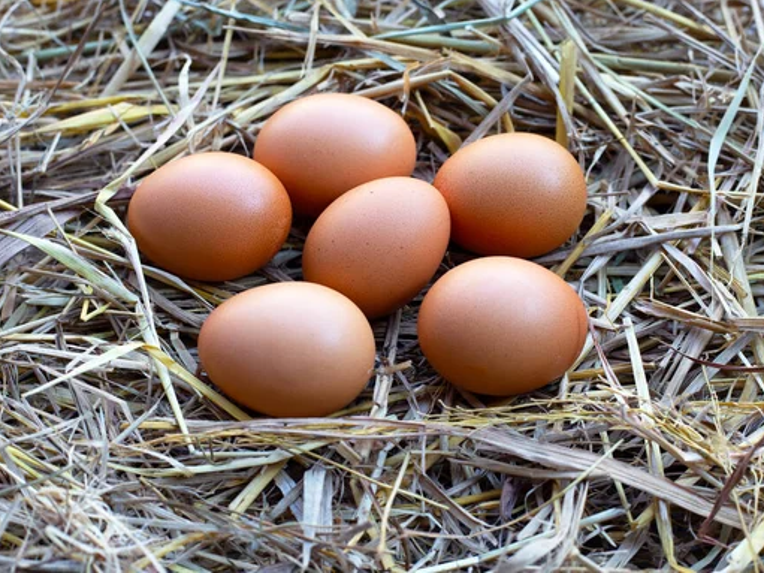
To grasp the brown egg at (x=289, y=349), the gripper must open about 4 centimetres.
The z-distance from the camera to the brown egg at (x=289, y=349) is 40 centimetres.
